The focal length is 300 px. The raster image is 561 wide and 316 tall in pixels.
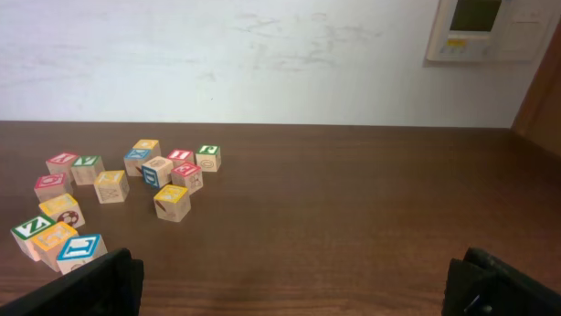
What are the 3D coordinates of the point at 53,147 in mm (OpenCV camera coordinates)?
(-391, -18, 505)

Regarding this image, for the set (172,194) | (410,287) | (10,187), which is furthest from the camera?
(10,187)

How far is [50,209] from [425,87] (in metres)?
0.655

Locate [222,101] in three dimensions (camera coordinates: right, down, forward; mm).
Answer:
(-117, -114, 601)

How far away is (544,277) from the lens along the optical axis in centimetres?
30.6

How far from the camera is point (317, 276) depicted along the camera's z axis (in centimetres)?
29.7

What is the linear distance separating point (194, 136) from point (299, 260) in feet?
1.138

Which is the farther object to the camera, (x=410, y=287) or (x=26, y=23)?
(x=26, y=23)

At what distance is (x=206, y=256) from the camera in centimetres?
31.4

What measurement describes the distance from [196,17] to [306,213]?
394mm

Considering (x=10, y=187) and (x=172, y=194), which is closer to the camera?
(x=172, y=194)

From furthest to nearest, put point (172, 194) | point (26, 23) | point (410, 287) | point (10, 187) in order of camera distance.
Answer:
point (26, 23) → point (10, 187) → point (172, 194) → point (410, 287)

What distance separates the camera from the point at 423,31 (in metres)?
0.557

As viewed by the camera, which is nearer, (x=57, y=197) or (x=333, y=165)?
(x=57, y=197)

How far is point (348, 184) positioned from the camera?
1.455ft

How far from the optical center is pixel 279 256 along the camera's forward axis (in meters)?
0.317

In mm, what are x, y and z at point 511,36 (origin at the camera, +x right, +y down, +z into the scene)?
(445, -234, 567)

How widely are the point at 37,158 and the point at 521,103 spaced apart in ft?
3.091

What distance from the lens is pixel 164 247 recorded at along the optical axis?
0.321 m

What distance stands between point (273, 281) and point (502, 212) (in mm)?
330

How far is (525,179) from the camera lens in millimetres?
475

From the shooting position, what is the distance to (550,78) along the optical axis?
0.584 meters

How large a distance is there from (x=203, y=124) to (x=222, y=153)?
0.451 ft
